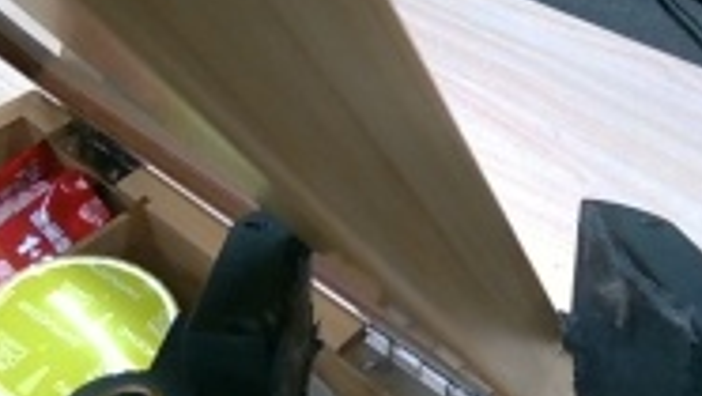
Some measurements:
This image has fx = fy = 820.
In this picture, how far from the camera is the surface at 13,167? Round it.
The surface at 13,167 has a depth from the camera of 27cm.

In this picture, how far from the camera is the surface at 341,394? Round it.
The surface at 341,394 has a depth from the camera of 22cm.

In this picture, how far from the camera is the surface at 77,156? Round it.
The surface at 77,156 has a depth from the camera of 27cm.

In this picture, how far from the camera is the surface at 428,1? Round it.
The surface at 428,1 has a depth from the camera of 49cm.

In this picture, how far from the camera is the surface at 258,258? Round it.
The surface at 258,258 has a depth from the camera of 8cm.

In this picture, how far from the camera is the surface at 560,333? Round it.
The surface at 560,333 has a depth from the camera of 11cm.

